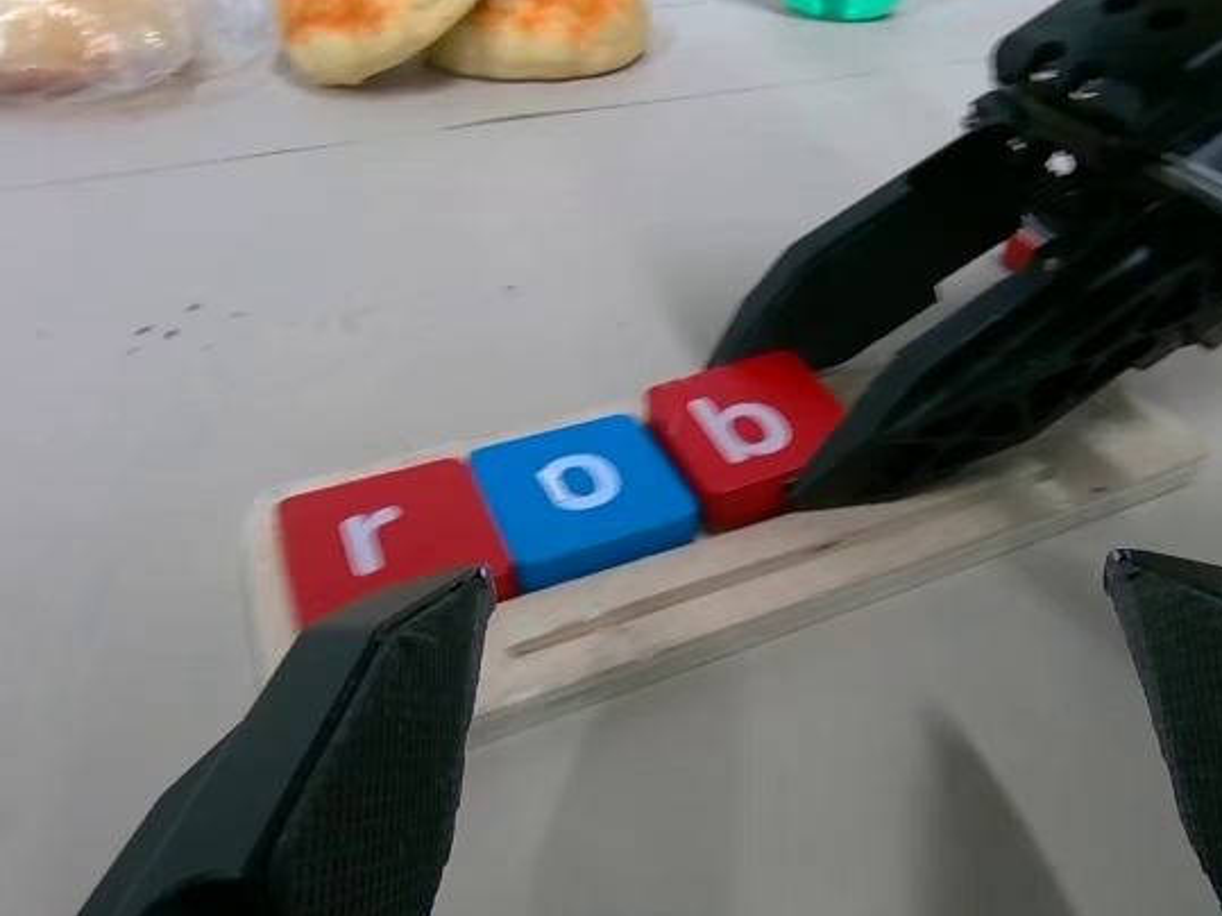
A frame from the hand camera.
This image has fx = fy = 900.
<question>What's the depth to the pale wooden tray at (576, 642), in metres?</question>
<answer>0.136 metres.</answer>
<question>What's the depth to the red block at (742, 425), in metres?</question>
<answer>0.161 metres.</answer>
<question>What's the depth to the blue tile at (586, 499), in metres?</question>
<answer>0.151 metres.</answer>
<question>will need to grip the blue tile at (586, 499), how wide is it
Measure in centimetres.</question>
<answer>3.1 centimetres.</answer>
